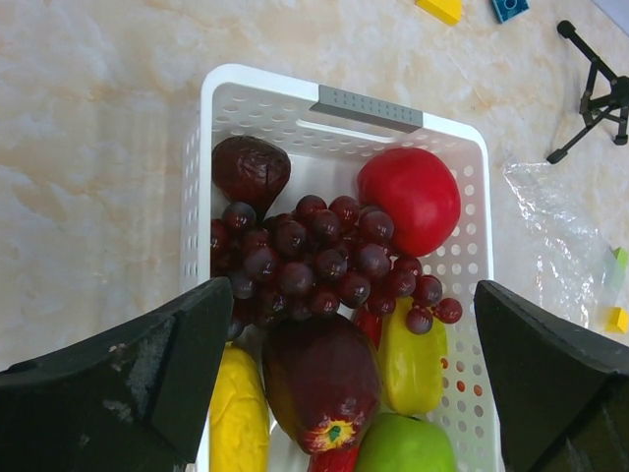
The camera is separated from the surface at 179,53 by 29 cm.
The range from the camera to the surface at 426,188 is 28 cm.
Of the two, the surface at 608,195 and the surface at 296,312, the one nearest the camera is the surface at 296,312.
The depth at the surface at 27,193 is 24 cm.
The distance from the camera to the surface at 517,92 is 47 cm.
The distance from the camera to the surface at 348,369 is 24 cm.
